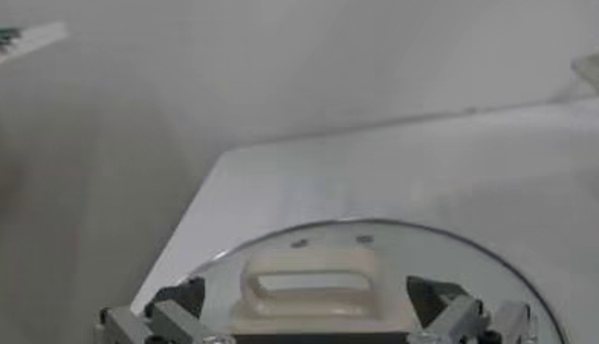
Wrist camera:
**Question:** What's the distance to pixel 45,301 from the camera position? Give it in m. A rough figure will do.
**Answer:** 0.85

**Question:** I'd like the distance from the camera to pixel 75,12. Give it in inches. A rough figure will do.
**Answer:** 25

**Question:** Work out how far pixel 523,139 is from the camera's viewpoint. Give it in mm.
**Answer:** 536

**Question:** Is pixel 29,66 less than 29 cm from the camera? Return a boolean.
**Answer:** false

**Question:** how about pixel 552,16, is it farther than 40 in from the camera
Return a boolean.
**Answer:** false

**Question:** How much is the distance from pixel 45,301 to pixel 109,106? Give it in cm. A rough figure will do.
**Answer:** 40

